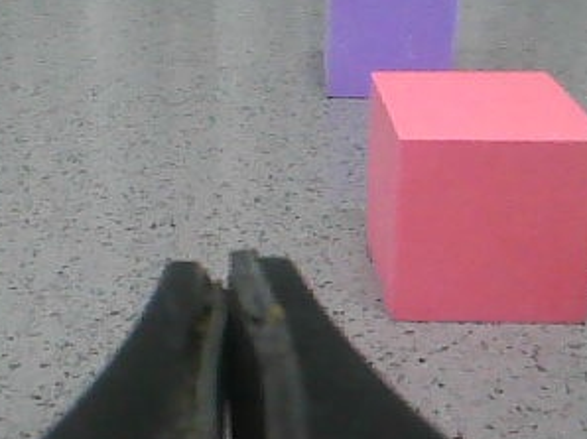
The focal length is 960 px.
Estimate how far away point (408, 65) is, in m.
0.477
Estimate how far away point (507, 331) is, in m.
0.291
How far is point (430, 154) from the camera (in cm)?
27.6
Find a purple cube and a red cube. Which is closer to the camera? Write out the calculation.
Purple cube: at (391, 4), depth: about 46.6 cm
Red cube: at (487, 162), depth: about 27.7 cm
Comparison: 27.7 < 46.6
Closer: red cube
